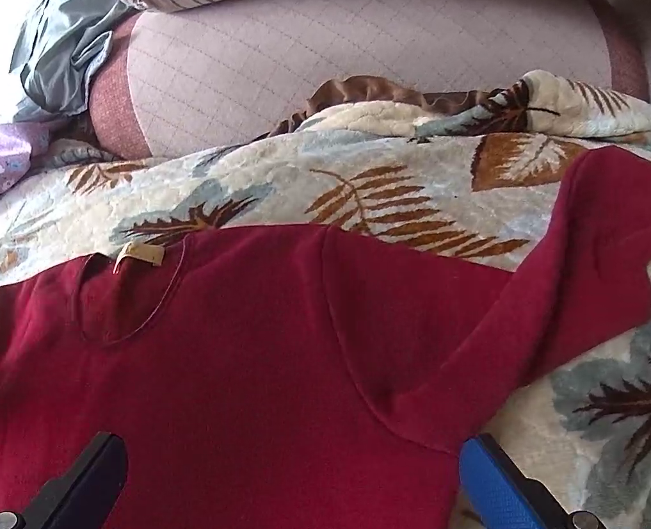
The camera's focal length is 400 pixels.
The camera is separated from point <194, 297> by 248 mm.
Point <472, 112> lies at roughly 367 mm from the camera.
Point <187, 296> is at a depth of 249 mm.
